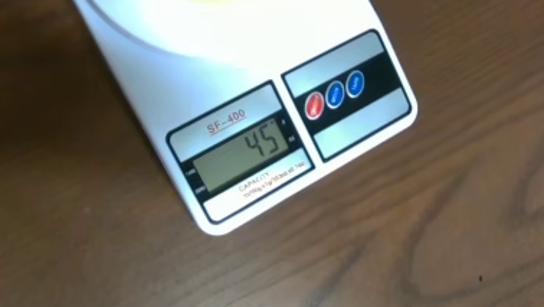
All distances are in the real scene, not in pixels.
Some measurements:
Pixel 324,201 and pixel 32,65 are 7.2 inches apart.
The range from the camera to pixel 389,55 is 11.3 inches.
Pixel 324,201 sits 11.1 inches from the camera.
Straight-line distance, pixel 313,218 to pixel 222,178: 2.5 inches.
